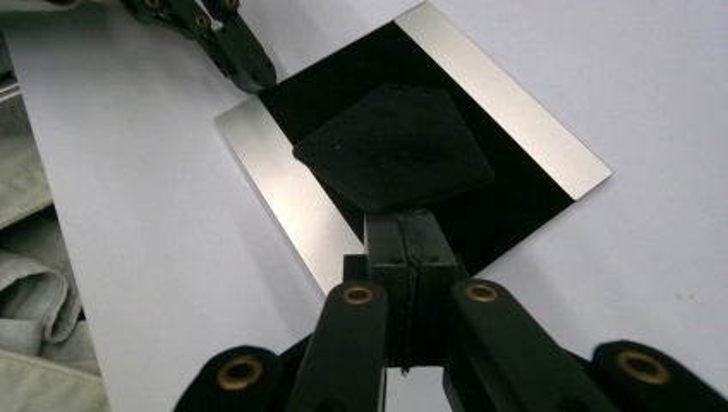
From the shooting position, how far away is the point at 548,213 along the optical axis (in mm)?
191

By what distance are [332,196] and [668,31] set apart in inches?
9.12

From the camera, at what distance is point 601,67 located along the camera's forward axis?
0.22 meters

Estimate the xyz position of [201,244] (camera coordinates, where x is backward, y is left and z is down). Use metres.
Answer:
(-0.191, 0.083, 0.020)

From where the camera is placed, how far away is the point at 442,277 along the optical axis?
7.6cm

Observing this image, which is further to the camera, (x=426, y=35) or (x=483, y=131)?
(x=426, y=35)

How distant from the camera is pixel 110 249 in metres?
0.19

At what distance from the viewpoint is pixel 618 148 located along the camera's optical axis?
0.666ft

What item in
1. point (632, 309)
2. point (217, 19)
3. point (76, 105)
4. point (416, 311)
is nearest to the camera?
point (416, 311)

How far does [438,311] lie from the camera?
0.254ft

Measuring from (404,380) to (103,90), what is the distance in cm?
24.0

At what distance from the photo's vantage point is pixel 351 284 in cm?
7.4

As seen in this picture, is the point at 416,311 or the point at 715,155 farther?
the point at 715,155

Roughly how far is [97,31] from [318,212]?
0.653ft

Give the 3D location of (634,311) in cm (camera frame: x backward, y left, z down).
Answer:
(-17.4, -12.7, 5.0)

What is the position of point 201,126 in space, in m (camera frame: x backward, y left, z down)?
(-0.216, 0.094, -0.046)

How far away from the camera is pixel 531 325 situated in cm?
6.1

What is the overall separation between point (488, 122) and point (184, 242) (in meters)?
0.18

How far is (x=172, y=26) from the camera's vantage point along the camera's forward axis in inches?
7.50

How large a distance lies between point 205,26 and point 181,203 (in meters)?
0.09

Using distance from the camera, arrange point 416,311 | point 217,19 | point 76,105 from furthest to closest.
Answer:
point 76,105, point 217,19, point 416,311

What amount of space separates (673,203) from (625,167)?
29 mm
